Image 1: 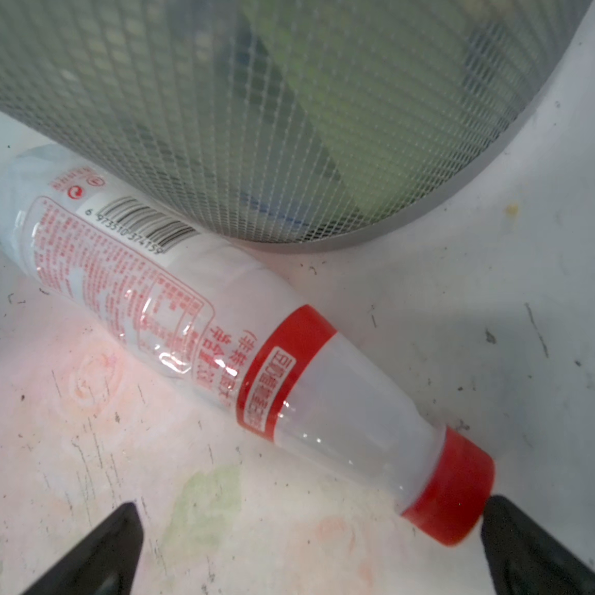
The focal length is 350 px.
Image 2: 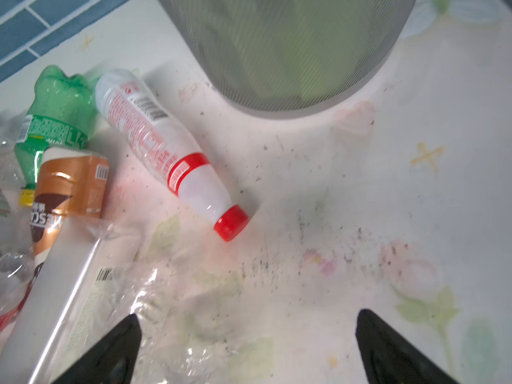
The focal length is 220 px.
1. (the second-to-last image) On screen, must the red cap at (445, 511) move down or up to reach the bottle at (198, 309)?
Up
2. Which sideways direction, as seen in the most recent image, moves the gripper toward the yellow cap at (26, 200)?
Left
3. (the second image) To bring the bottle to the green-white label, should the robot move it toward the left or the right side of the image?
Left
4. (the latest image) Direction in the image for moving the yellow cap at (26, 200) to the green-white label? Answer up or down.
Up
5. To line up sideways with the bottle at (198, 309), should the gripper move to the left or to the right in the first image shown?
Left
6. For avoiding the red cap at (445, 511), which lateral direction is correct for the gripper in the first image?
Left
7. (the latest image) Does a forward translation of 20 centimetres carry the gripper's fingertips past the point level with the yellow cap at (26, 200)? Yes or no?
Yes
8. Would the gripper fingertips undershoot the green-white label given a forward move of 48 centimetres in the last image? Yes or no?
No
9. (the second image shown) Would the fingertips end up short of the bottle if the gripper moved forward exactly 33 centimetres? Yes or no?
No
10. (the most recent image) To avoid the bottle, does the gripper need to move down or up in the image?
Down
